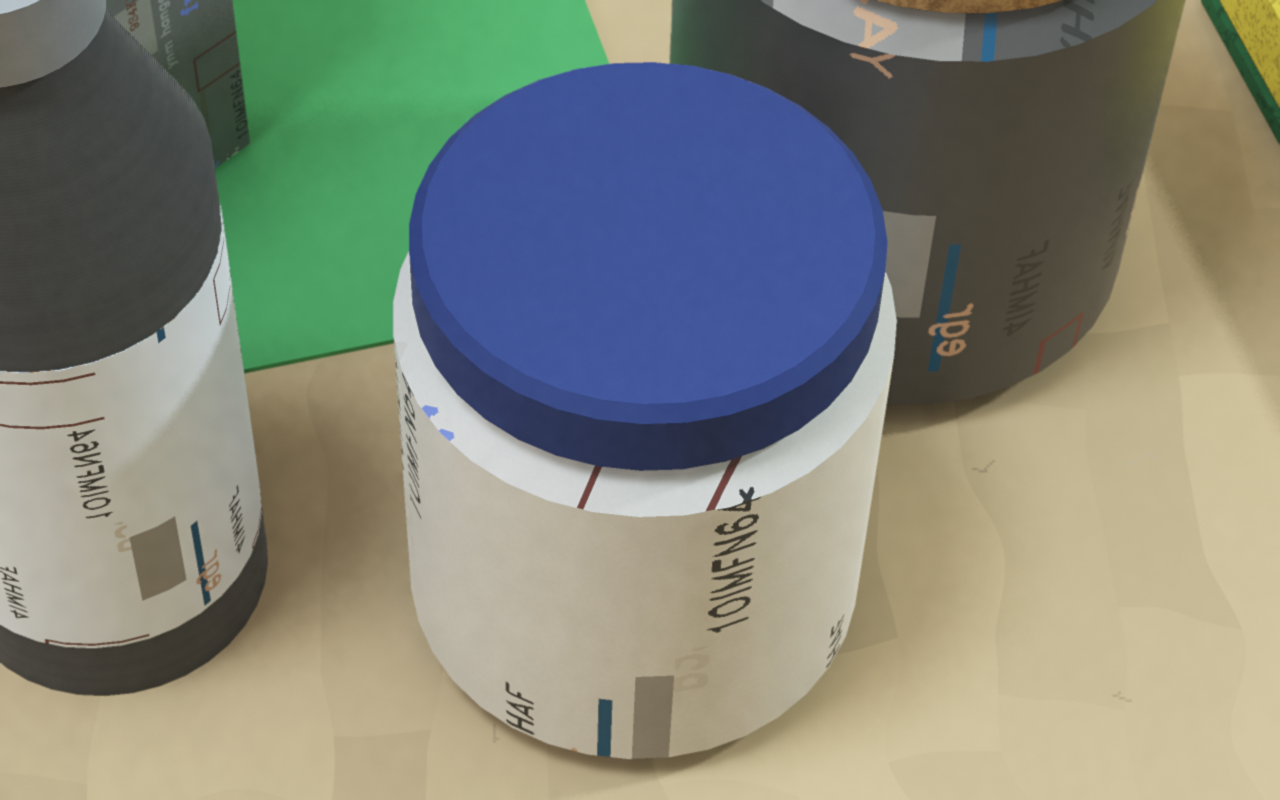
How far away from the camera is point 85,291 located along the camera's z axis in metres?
0.389

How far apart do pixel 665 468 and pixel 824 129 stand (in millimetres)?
61

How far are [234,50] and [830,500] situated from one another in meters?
0.166

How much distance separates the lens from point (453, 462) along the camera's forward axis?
413mm

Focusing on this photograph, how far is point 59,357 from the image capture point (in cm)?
39.7

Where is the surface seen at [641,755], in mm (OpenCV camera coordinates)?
(0, 58, 456)

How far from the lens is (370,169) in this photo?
54.0 cm

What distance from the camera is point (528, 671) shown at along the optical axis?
44.3 centimetres

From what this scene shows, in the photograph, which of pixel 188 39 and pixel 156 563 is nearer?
pixel 156 563

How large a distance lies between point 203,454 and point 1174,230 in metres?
0.204

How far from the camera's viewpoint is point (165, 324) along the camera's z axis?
405 millimetres

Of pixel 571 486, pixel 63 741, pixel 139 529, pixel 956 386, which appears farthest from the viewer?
pixel 956 386

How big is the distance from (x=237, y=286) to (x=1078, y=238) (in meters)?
0.156

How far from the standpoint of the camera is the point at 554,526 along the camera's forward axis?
40.8 centimetres

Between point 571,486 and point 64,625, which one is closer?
point 571,486

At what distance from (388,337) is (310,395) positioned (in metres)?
0.019

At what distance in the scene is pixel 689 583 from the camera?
1.369ft

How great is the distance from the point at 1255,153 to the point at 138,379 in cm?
24.5

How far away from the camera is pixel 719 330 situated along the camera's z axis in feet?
1.306

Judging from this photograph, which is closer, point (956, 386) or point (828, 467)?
point (828, 467)

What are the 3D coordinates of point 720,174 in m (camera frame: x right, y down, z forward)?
(0.012, -0.034, 0.416)

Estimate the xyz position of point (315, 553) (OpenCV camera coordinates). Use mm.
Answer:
(-56, 27, 487)

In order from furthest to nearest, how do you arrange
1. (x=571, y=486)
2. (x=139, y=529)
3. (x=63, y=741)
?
(x=63, y=741) > (x=139, y=529) > (x=571, y=486)
